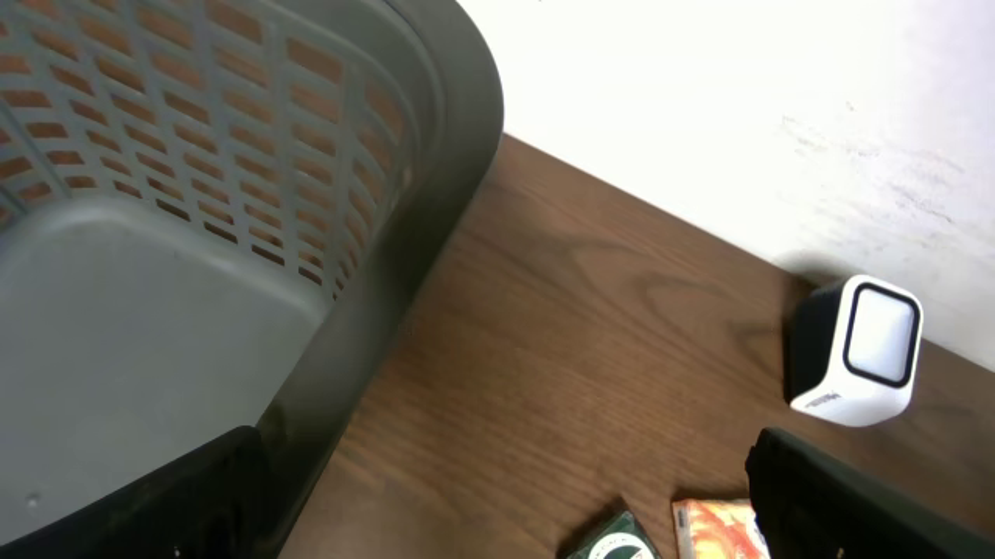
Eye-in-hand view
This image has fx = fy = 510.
Aiming the end effector at the orange packet seen at <719, 533> requires, in the camera image, a move down.
Measured left/right from the fingertips, the orange packet seen at <719, 533> sits 16.6 centimeters to the right.
